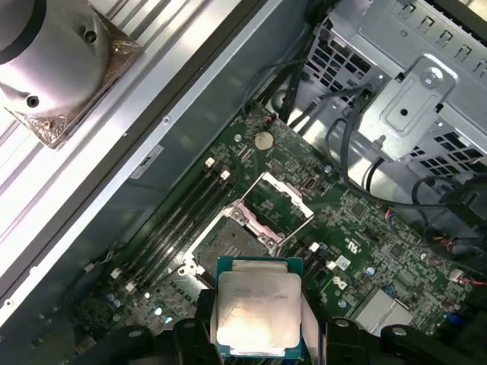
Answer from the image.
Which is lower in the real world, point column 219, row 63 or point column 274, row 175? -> It's point column 274, row 175.
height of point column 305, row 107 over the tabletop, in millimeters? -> It's 0 millimeters up.
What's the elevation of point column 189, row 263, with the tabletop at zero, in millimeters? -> Its height is 24 millimeters.
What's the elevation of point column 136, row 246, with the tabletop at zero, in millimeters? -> Its height is 23 millimeters.
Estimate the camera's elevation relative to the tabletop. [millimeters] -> It's 338 millimeters up.
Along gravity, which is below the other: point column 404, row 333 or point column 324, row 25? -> It's point column 324, row 25.
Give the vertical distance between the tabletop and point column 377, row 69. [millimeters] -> Its height is 90 millimeters.
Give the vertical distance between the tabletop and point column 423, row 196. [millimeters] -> Its height is 0 millimeters.
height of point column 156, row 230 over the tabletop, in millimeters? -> Its height is 23 millimeters.
